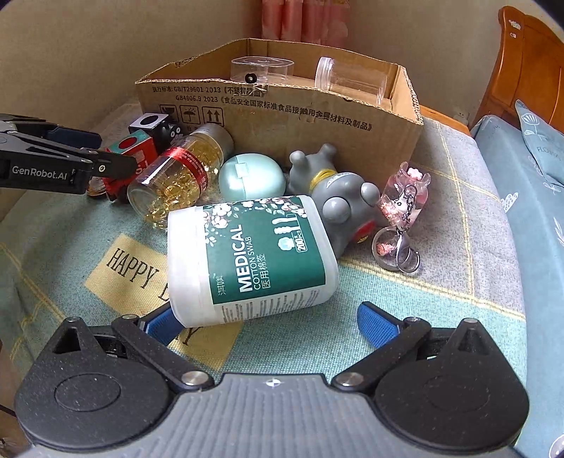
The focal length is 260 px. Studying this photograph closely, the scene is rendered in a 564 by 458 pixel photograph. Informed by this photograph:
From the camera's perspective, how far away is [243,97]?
180 mm

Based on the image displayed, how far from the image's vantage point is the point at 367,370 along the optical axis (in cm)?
6.0

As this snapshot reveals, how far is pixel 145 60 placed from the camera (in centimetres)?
33.9

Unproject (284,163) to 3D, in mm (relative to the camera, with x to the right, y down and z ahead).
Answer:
(9, -68, 218)

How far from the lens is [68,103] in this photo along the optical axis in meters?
0.24

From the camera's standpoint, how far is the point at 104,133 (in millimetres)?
277

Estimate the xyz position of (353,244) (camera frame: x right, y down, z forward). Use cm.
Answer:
(5.7, 0.1, 18.3)

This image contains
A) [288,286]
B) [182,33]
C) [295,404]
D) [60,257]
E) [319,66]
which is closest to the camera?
[295,404]

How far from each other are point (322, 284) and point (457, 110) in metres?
1.46

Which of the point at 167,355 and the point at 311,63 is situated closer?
the point at 167,355

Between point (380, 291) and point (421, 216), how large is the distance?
9.1cm

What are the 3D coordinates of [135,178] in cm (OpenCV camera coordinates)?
(-9.6, -4.5, 16.2)

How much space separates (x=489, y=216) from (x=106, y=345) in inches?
12.94

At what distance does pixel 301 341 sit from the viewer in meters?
0.14

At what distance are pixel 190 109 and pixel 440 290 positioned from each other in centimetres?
25.0

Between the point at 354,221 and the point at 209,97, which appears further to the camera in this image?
the point at 209,97

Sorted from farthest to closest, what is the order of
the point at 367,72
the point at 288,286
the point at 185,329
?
1. the point at 367,72
2. the point at 185,329
3. the point at 288,286

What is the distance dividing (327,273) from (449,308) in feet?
0.35

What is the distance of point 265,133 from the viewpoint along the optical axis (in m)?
0.20

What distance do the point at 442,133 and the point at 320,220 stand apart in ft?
1.05

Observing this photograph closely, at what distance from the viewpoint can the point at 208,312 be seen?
118 millimetres

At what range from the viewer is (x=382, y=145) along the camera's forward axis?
17.2cm

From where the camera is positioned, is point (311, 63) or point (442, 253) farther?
point (311, 63)
